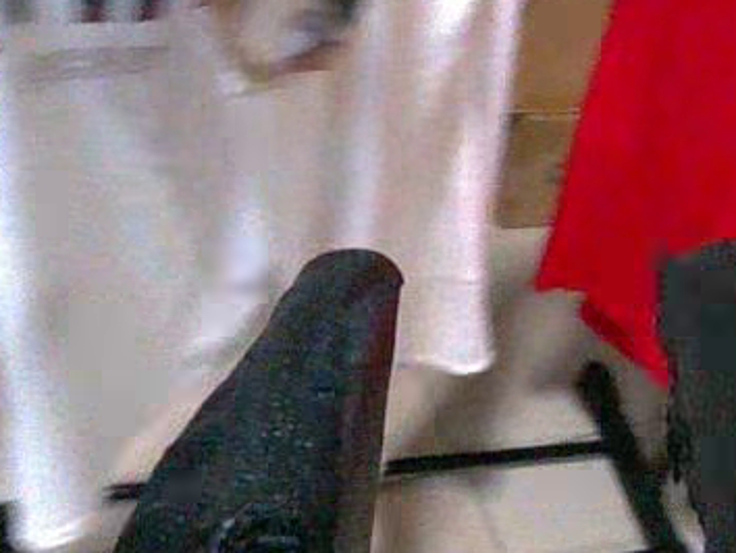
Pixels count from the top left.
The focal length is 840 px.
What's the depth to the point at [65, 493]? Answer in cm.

52.5 centimetres or so.

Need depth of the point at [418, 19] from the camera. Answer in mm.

Maybe 431 millimetres.

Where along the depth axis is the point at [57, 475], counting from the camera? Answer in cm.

Roughly 51.5 centimetres.

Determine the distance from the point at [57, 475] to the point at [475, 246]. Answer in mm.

Looks like 295 millimetres.

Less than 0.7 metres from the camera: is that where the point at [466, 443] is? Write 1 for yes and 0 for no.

0

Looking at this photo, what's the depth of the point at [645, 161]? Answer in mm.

672 millimetres or so.

